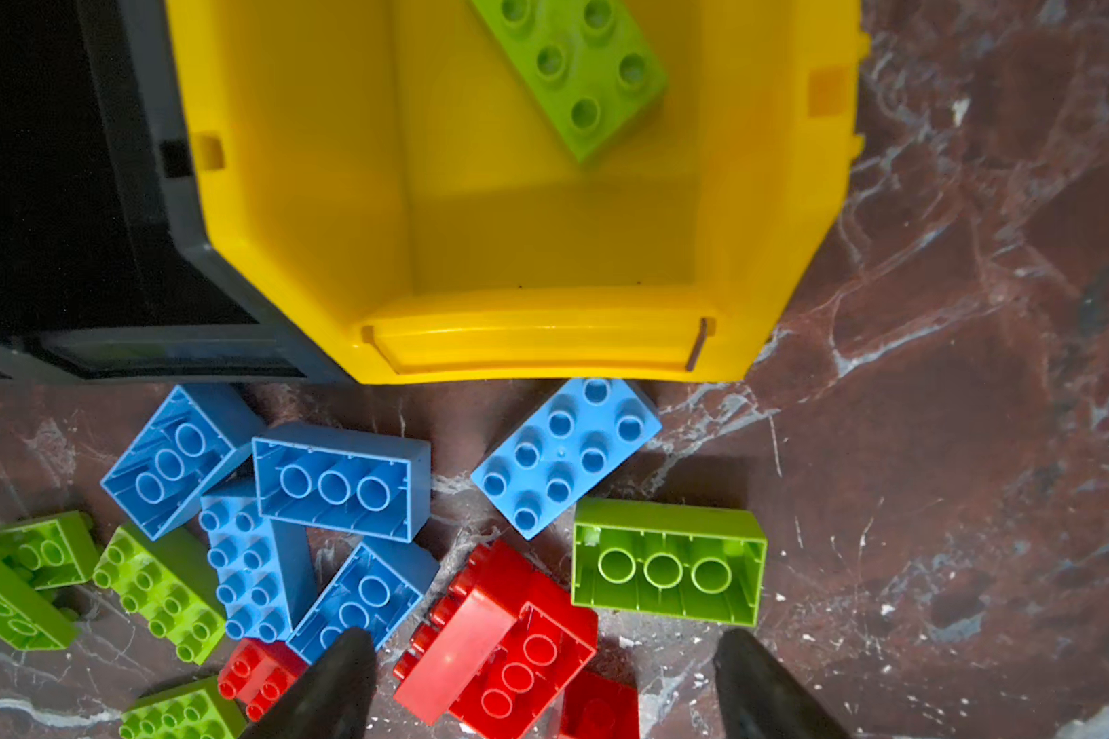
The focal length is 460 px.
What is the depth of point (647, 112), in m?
0.143
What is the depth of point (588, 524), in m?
0.162
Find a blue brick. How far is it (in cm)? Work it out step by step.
Position in the image: (191, 444)
Edge pixels: (127, 514), (237, 394)
Span in the image = √((237 - 127)² + (514 - 394)²) = 163 px
Real span ≈ 6.9 cm
Depth = focal length × real span / span in the image = 460 × 6.9 / 163 = 19.5 cm
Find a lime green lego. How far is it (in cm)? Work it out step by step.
Position in the image: (666, 560)
Edge pixels: (573, 551), (763, 569)
Span in the image = √((763 - 573)² + (569 - 551)²) = 191 px
Real span ≈ 6.5 cm
Depth = focal length × real span / span in the image = 460 × 6.5 / 191 = 15.7 cm
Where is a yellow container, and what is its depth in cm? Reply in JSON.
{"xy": [404, 207], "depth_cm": 16.3}
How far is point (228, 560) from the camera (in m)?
0.192
